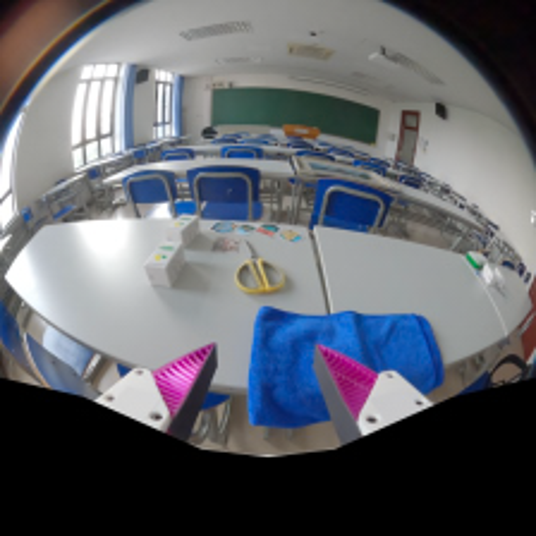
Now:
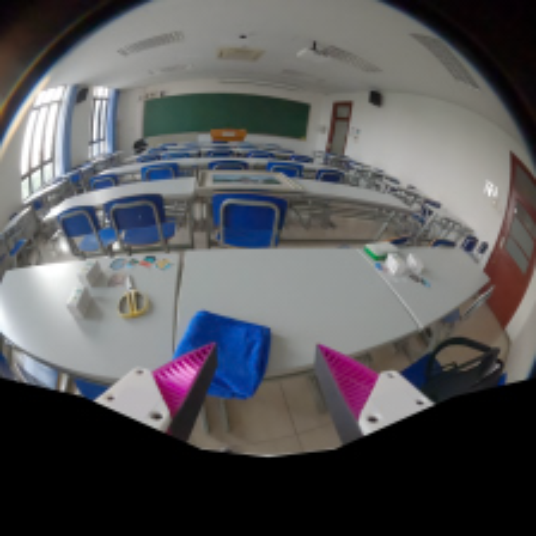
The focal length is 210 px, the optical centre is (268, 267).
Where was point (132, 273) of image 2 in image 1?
[249, 240]
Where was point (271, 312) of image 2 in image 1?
[423, 304]
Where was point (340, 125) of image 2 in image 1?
[409, 135]
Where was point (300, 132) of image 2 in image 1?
[370, 137]
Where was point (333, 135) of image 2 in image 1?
[403, 143]
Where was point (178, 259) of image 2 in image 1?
[307, 233]
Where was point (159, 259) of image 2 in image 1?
[283, 229]
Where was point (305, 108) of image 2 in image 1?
[374, 114]
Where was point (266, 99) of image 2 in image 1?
[337, 100]
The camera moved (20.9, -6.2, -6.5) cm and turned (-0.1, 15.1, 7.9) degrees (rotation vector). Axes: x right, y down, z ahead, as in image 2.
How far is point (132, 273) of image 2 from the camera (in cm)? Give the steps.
Same point in image 1: (249, 240)
Lens distortion: too large to triangulate
Depth by eye ≈ 48.8 cm
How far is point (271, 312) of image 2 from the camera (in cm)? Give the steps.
Same point in image 1: (423, 304)
Lens distortion: too large to triangulate
Depth by eye ≈ 45.6 cm
